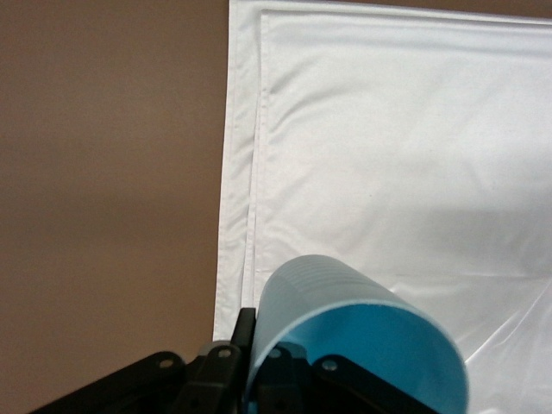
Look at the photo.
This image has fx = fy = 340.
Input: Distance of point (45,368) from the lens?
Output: 55.2 centimeters
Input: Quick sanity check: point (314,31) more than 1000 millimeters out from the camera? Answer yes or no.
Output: no
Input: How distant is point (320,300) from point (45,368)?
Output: 63.6 centimeters
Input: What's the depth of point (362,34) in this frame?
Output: 43.1 centimeters
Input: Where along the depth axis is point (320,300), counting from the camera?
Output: 11.8 centimeters
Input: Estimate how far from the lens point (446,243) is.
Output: 49.3 centimeters
